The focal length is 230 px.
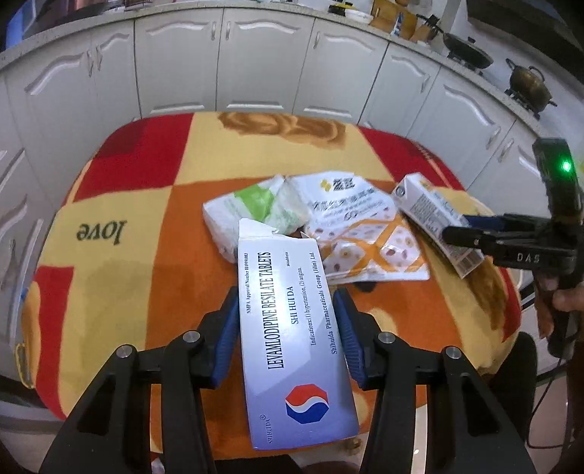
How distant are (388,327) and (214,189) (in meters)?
0.192

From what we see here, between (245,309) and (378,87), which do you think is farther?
(378,87)

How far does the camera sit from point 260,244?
0.121m

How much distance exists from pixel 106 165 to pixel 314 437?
0.314 meters

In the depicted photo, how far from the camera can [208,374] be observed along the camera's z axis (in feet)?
0.206

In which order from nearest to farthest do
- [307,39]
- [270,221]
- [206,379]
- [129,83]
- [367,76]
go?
[206,379]
[270,221]
[129,83]
[307,39]
[367,76]

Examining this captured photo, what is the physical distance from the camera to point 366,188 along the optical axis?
0.218 meters

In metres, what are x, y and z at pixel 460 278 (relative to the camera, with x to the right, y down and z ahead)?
(0.183, 0.045, 0.204)

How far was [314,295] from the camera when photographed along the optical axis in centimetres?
10.9

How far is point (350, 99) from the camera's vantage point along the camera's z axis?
4.124 ft

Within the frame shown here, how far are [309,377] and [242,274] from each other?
5.7cm

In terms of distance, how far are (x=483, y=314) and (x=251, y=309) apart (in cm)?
24.5

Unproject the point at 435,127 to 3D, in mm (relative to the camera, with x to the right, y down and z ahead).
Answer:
(646, -489, 821)

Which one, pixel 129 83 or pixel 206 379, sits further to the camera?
pixel 129 83

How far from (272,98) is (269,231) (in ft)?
4.300

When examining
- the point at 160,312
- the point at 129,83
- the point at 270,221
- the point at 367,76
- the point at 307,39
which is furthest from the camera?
the point at 367,76

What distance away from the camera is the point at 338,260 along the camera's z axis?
0.508 ft

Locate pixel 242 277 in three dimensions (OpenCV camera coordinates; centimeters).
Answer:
(-2.4, 2.0, 10.9)

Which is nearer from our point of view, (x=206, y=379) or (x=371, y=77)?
(x=206, y=379)

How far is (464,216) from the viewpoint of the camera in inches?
8.48

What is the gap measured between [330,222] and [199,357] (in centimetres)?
15.2

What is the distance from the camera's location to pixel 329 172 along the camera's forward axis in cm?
22.6

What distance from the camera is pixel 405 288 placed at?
0.183 meters
